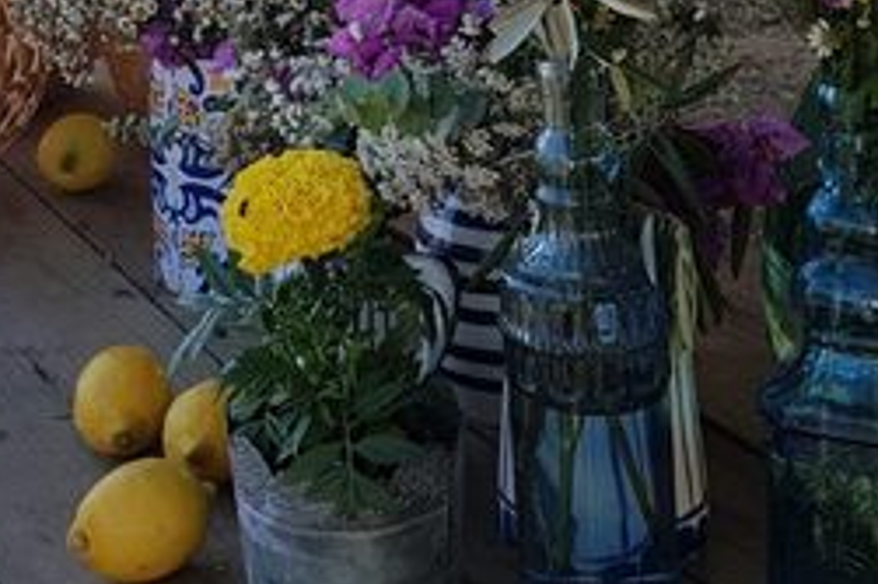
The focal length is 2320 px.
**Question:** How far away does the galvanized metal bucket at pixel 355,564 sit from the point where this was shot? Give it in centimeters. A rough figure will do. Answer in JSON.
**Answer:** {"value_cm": 114}

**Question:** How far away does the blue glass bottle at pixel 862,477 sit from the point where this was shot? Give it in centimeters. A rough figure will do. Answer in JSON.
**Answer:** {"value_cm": 103}

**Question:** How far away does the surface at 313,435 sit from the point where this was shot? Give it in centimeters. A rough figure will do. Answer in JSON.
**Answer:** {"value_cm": 113}

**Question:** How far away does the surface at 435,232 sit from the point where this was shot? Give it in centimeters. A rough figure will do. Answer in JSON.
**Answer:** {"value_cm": 135}

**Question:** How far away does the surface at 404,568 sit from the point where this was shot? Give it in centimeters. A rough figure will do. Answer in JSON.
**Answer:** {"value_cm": 115}

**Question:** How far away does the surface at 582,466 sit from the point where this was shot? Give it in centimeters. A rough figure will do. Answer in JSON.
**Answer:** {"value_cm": 107}

